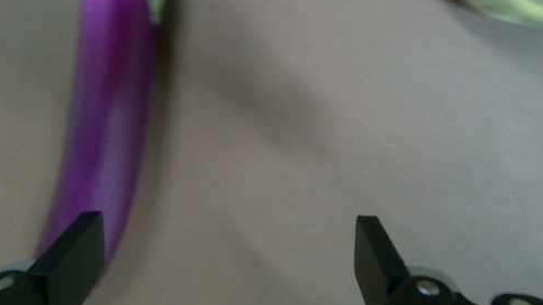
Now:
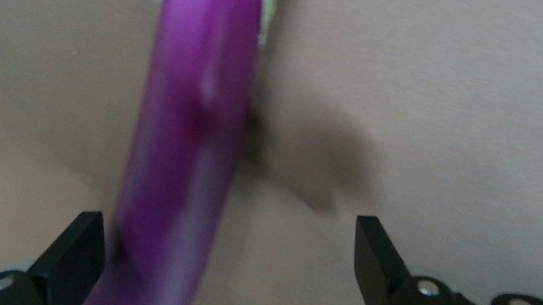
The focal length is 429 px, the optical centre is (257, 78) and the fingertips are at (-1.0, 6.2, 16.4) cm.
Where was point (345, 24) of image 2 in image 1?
[223, 3]
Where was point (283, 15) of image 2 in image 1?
[178, 2]
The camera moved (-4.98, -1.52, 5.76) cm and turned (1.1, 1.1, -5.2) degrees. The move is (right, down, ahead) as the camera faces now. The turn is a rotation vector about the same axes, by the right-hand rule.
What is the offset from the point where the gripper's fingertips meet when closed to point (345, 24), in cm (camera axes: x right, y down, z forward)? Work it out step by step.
Match in image 1: (223, 3)
Lens distortion: small
Corrected for the turn = (223, 3) rotated by (-1.1, -1.1, 5.2) degrees = (221, 8)
Parallax in x = 221 - 345 = -124 px
Pixels from centre = 221 - 257 = -36 px
Depth = (focal length × move right - pixels from centre × move ahead) / parallax = (429 × (-4.98) - (-36) × 5.76) / (-124) = (-2136.42 - (-207.36)) / (-124) = -1929.06 / (-124) = 15.6 cm
Right of the camera = (x - centre x) × depth / focal length = (345 - 257) × 15.6 / 429 = 3.2 cm
Down from the camera = (y - centre y) × depth / focal length = (24 - 78) × 15.6 / 429 = -2.0 cm
From the fingertips = (right, down, depth) - fingertips = (3.2, -2.0, 15.6) - (-1.0, 6.2, 16.4) = (4.2, -8.2, -0.8) cm
Is that point where the fingertips would close? no
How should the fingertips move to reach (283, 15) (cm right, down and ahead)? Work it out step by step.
Match in image 1: (178, 2)
Lens distortion: small
Corrected for the turn = (178, 2) rotated by (-1.1, -1.1, 5.2) degrees = (177, 3)
Parallax in x = 177 - 283 = -106 px
Pixels from centre = 177 - 257 = -80 px
Depth = (focal length × move right - pixels from centre × move ahead) / parallax = (429 × (-4.98) - (-80) × 5.76) / (-106) = (-2136.42 - (-460.8)) / (-106) = -1675.62 / (-106) = 15.8 cm
Right of the camera = (x - centre x) × depth / focal length = (283 - 257) × 15.8 / 429 = 1.0 cm
Down from the camera = (y - centre y) × depth / focal length = (15 - 78) × 15.8 / 429 = -2.3 cm
From the fingertips = (right, down, depth) - fingertips = (1.0, -2.3, 15.8) - (-1.0, 6.2, 16.4) = (2.0, -8.5, -0.6) cm
Is that point where the fingertips would close? no
